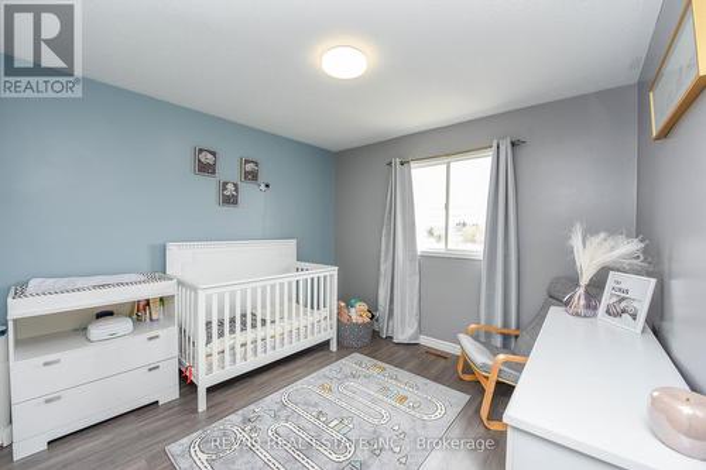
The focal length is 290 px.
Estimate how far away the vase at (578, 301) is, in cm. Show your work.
Edges: (563, 301), (598, 301)
True span ~ 20.4 cm
Span in the image = 598 - 563 = 35 px
Depth = focal length * true span / span in the image = 290 * 20.4 / 35 = 169.0 cm
